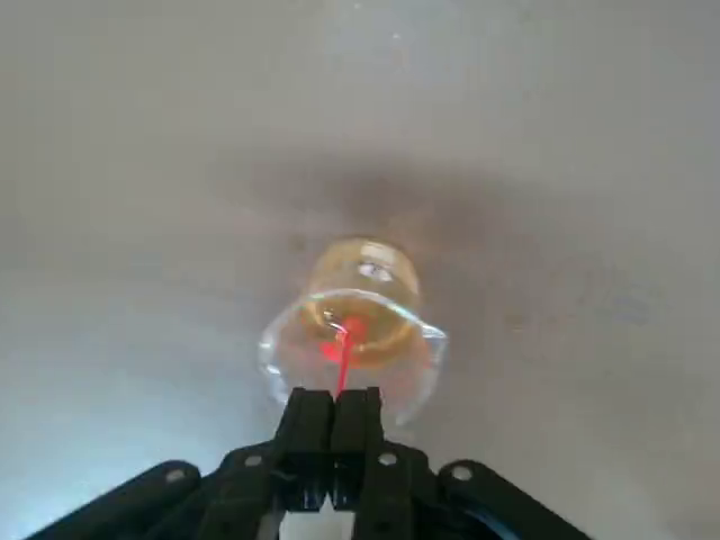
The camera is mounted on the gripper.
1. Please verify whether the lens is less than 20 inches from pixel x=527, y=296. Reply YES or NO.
YES.
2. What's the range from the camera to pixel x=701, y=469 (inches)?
About 12.1 inches.
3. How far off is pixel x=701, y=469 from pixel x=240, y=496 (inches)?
About 14.2 inches.
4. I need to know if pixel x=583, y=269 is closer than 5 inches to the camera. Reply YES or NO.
NO.
